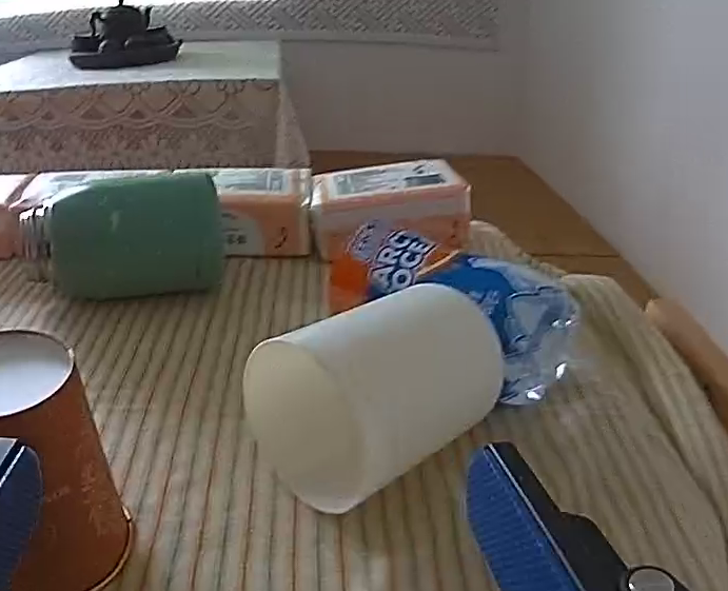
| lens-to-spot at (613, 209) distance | 1326 millimeters. |
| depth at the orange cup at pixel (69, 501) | 188 millimeters. |
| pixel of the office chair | No office chair in view. |
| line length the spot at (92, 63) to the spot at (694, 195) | 1170 millimeters. |
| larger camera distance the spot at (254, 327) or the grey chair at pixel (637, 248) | Not visible. |
